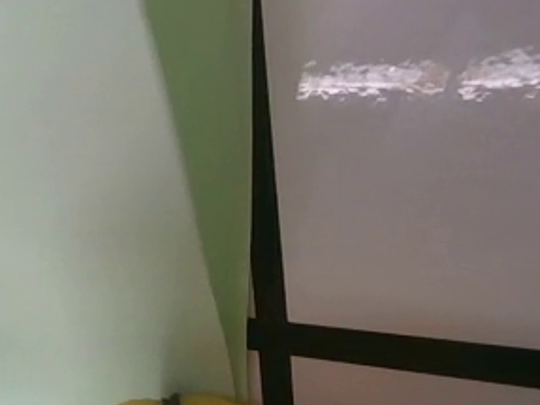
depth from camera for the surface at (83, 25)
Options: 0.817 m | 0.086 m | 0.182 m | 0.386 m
0.086 m

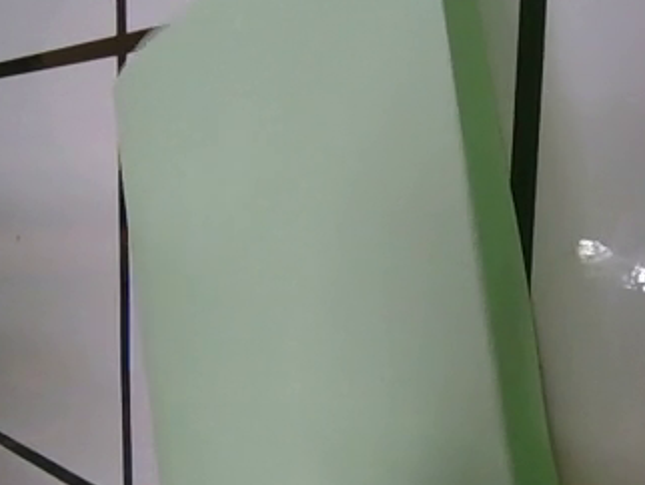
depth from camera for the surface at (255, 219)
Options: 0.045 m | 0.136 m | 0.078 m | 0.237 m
0.136 m

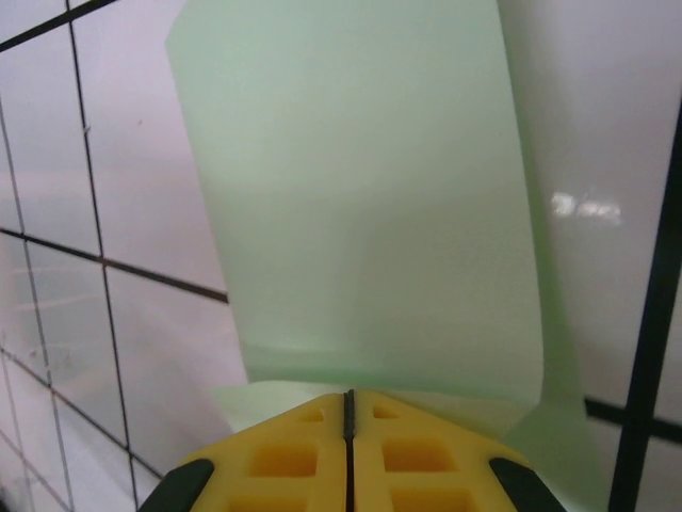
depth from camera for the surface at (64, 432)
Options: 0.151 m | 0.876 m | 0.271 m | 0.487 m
0.271 m

